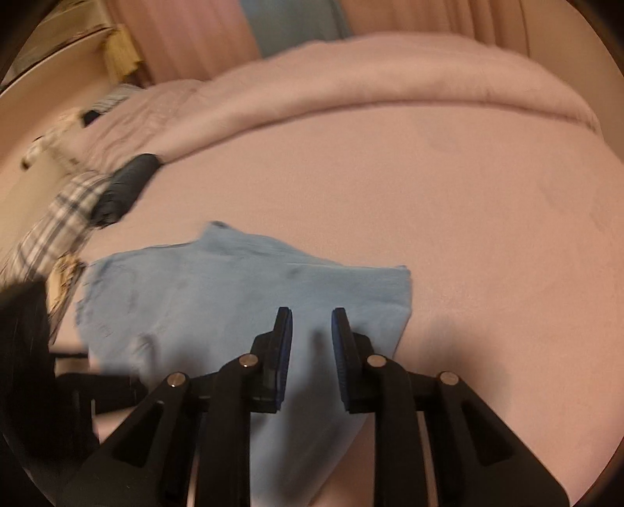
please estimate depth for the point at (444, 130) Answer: Looks like 262 mm.
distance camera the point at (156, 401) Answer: Roughly 52 mm from the viewpoint.
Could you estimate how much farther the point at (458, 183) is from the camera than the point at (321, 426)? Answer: Estimated 89 mm.
